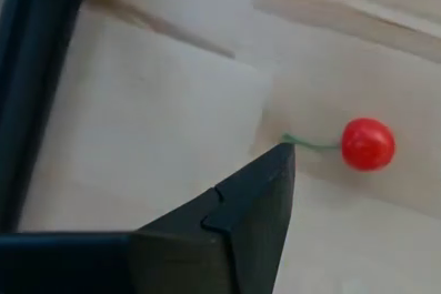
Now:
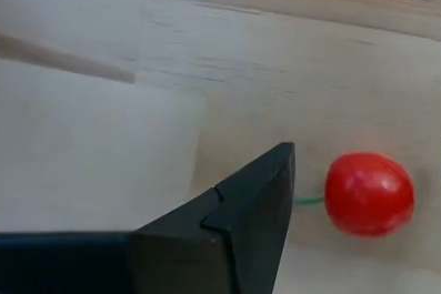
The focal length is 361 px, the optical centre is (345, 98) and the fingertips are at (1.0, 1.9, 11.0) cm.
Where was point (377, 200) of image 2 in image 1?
[373, 149]
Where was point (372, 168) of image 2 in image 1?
[372, 127]
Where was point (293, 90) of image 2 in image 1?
[327, 77]
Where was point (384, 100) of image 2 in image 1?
[383, 89]
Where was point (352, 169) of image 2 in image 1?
[360, 128]
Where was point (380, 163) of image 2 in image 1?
[377, 126]
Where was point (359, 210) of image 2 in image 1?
[361, 154]
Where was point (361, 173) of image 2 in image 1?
[364, 129]
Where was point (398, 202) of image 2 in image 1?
[385, 151]
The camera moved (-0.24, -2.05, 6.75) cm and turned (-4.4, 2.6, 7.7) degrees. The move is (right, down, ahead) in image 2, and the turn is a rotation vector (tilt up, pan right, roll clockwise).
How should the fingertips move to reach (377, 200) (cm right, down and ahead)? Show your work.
Match in image 1: (373, 149)
Lens distortion: small
With the camera's turn undone = (373, 149) rotated by (4.4, -2.6, -7.7) degrees = (361, 118)
Disparity in y = 118 − 200 = -82 px
Pixels from centre = 118 − 98 = 20 px
Depth = (focal length × move down − pixels from centre × move ahead) ÷ disparity = (361 × (-2.05) − 20 × 6.75) ÷ (-82) = (-740.05 − 135) ÷ (-82) = -875.05 ÷ (-82) = 10.7 cm
Right of the camera = (x − centre x) × depth ÷ focal length = (377 − 345) × 10.7 ÷ 361 = 0.9 cm
Down from the camera = (y − centre y) × depth ÷ focal length = (200 − 98) × 10.7 ÷ 361 = 3.0 cm
Offset = (right, down, depth) − fingertips = (0.9, 3.0, 10.7) − (1.0, 1.9, 11.0) = (-0.1, 1.1, -0.3) cm
Between the fingers? yes
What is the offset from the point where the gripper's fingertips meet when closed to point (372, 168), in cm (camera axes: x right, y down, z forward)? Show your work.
Match in image 1: (372, 127)
Lens distortion: small
With the camera's turn undone = (372, 127) rotated by (4.4, -2.6, -7.7) degrees = (357, 96)
Disparity in y = 96 − 168 = -72 px
Pixels from centre = 96 − 98 = -2 px
Depth = (focal length × move down − pixels from centre × move ahead) ÷ disparity = (361 × (-2.05) − (-2) × 6.75) ÷ (-72) = (-740.05 − (-13.5)) ÷ (-72) = -726.55 ÷ (-72) = 10.1 cm
Right of the camera = (x − centre x) × depth ÷ focal length = (372 − 345) × 10.1 ÷ 361 = 0.8 cm
Down from the camera = (y − centre y) × depth ÷ focal length = (168 − 98) × 10.1 ÷ 361 = 2.0 cm
Offset = (right, down, depth) − fingertips = (0.8, 2.0, 10.1) − (1.0, 1.9, 11.0) = (-0.2, 0.1, -0.9) cm
Between the fingers? yes
